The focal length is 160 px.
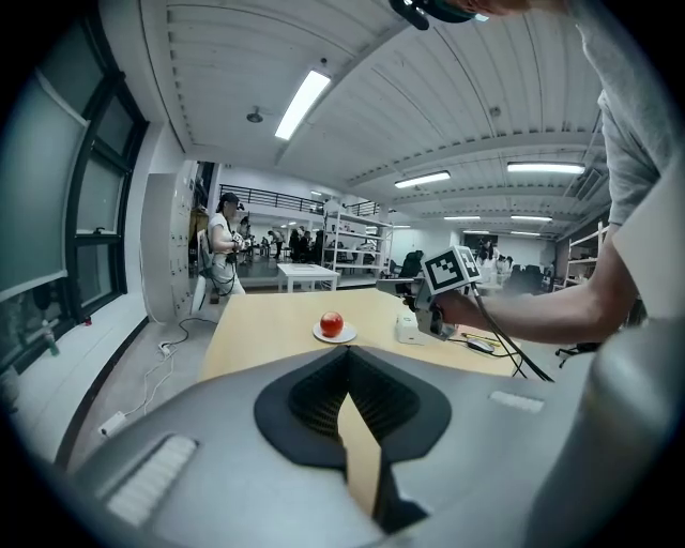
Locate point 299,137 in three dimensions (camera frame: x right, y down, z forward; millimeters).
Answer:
(-664, -1970, 1924)

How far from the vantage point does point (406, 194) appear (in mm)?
4389

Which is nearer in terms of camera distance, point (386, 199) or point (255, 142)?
point (255, 142)

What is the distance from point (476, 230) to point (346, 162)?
522.1 centimetres

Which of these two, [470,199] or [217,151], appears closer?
[217,151]

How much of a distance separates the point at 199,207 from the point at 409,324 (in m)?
4.093

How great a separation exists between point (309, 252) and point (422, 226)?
158.73 inches

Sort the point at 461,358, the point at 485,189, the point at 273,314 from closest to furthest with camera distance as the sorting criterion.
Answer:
the point at 461,358, the point at 273,314, the point at 485,189

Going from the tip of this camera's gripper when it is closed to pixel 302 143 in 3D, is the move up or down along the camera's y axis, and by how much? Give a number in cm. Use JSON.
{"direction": "up", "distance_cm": 228.5}

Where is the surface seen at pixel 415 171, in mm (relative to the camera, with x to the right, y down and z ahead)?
(1528, -2133, 2966)

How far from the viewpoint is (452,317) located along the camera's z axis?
249 mm

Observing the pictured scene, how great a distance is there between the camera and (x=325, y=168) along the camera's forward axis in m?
3.287

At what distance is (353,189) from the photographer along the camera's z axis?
412.3cm

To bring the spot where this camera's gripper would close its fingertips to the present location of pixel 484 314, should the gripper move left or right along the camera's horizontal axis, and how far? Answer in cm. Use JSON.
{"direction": "right", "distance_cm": 20.8}

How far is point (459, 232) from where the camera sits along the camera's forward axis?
515.1 centimetres

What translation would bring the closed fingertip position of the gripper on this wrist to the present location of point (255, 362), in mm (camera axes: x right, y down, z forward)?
(-234, 178, 237)

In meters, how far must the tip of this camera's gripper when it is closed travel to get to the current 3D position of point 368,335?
0.471

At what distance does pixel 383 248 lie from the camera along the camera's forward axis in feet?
15.924

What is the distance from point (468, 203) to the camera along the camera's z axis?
4.066 m

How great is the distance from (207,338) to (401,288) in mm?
2189

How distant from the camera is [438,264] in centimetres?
23.8

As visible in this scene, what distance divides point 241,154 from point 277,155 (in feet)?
2.418

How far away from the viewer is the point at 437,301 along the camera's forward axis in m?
0.267

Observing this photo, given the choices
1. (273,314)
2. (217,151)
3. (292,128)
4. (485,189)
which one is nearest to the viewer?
(273,314)

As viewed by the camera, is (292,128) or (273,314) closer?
(273,314)

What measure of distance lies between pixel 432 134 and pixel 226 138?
3321mm

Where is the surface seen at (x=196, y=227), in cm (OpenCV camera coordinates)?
(-299.8, -89.0, 253.2)
